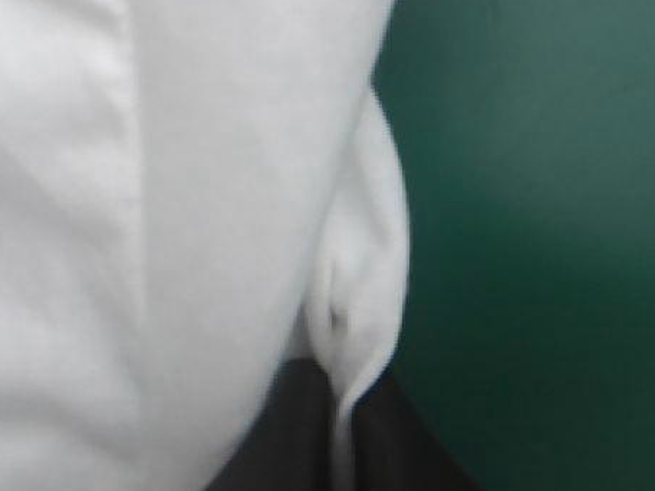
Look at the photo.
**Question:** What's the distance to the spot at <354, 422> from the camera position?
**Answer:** 0.099 m

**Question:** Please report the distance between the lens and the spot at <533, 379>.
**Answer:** 0.123 m

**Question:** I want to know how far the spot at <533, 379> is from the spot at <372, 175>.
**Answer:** 0.048 m

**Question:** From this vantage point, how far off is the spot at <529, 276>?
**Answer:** 0.117 m

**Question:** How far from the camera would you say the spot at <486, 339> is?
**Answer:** 0.121 m

